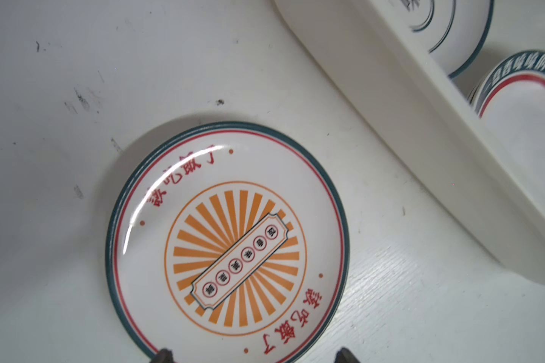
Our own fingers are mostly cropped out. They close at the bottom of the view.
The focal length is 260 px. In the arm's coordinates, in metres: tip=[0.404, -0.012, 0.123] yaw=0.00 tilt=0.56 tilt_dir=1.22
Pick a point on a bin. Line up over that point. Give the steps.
Bin: pixel (442, 150)
Going straight down, the gripper lands at: (220, 291)
Error right in the picture ≈ 0.149 m
Error up in the picture ≈ 0.096 m
Picture right, in the arm's axes = (cos(yaw), sin(yaw)) = (cos(0.00), sin(0.00)) = (1.000, 0.000)
Picture up, in the arm's axes = (-sin(yaw), cos(yaw)) = (0.000, 1.000)
Move = error right × picture right + error up × picture up = 0.149 × (1.000, 0.000) + 0.096 × (0.000, 1.000) = (0.149, 0.096) m
New position = tip + move = (0.404, -0.012) + (0.149, 0.096) = (0.553, 0.084) m
Distance to move = √(0.149² + 0.096²) = 0.177 m
Lined up already (within 0.02 m)? 0.177 ≥ 0.02, so no
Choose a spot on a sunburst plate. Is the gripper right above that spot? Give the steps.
Sunburst plate: pixel (227, 254)
Going straight down, the gripper lands at: (220, 291)
Error right in the picture ≈ 0.004 m
Error up in the picture ≈ 0.026 m
Picture right, in the arm's axes = (cos(yaw), sin(yaw)) = (cos(0.00), sin(0.00)) = (1.000, 0.000)
Picture up, in the arm's axes = (-sin(yaw), cos(yaw)) = (0.000, 1.000)
Move = error right × picture right + error up × picture up = 0.004 × (1.000, 0.000) + 0.026 × (0.000, 1.000) = (0.004, 0.026) m
New position = tip + move = (0.404, -0.012) + (0.004, 0.026) = (0.408, 0.014) m
Distance to move = √(0.004² + 0.026²) = 0.026 m
Lined up (within 0.02 m)? 0.026 ≥ 0.02, so no
